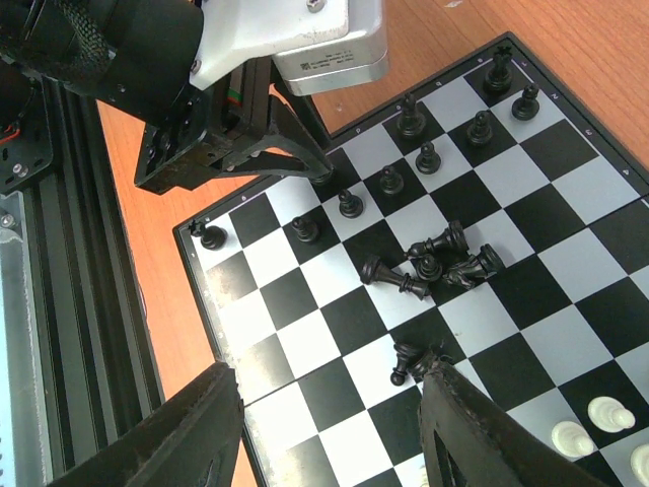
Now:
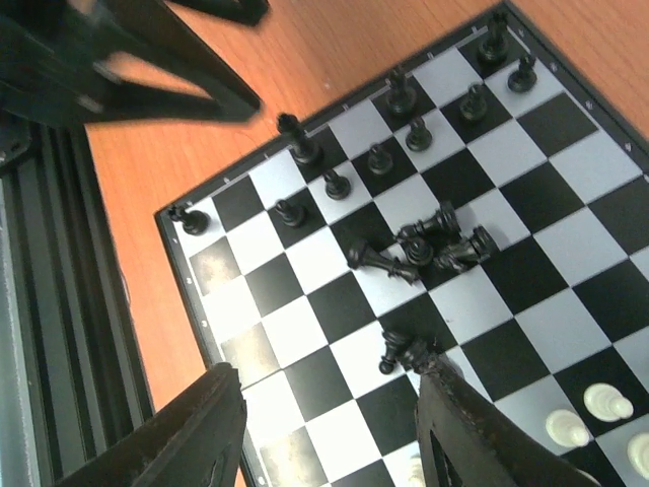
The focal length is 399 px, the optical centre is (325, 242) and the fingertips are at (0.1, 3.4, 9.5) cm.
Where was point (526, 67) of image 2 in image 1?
[529, 96]
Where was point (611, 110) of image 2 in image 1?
[610, 137]
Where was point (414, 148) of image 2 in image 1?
[423, 170]
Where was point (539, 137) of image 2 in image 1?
[543, 161]
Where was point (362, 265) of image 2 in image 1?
[375, 280]
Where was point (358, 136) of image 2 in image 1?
[370, 158]
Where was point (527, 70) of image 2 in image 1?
[530, 99]
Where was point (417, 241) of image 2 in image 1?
[428, 258]
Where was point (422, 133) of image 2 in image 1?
[431, 156]
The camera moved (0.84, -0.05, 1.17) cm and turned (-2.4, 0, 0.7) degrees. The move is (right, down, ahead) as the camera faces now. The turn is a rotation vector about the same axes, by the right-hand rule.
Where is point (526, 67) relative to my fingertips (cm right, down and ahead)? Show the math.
Match in image 1: (529, 96)
Lens distortion: small
Corrected for the turn = (529, 96) rotated by (2.4, 0, -0.7) degrees = (530, 74)
Shift in y = 74 − 67 = 7 px, too small to triangulate
Depth ≈ 22.0 cm
Right of the camera ≈ 11.3 cm
Down from the camera ≈ -9.8 cm
From the fingertips = (right, down, depth) − fingertips = (11.3, -9.8, 22.0) − (0.1, 3.4, 9.5) = (11.2, -13.2, 12.5) cm
Between the fingers? no
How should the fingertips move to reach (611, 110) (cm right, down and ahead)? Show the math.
Match in image 1: (610, 137)
Lens distortion: small
Corrected for the turn = (610, 137) rotated by (2.4, 0, -0.7) degrees = (612, 115)
Shift in y = 115 − 110 = 5 px, too small to triangulate
Depth ≈ 21.8 cm
Right of the camera ≈ 15.9 cm
Down from the camera ≈ -7.4 cm
From the fingertips = (right, down, depth) − fingertips = (15.9, -7.4, 21.8) − (0.1, 3.4, 9.5) = (15.8, -10.8, 12.3) cm
Between the fingers? no
